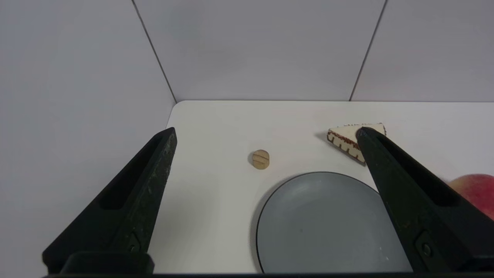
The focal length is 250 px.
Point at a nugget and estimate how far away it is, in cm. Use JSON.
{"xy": [261, 159], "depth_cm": 46.3}
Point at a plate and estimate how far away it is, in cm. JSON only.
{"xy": [301, 246], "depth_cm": 37.8}
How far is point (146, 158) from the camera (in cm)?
9.5
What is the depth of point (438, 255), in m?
0.070
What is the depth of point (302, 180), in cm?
42.7
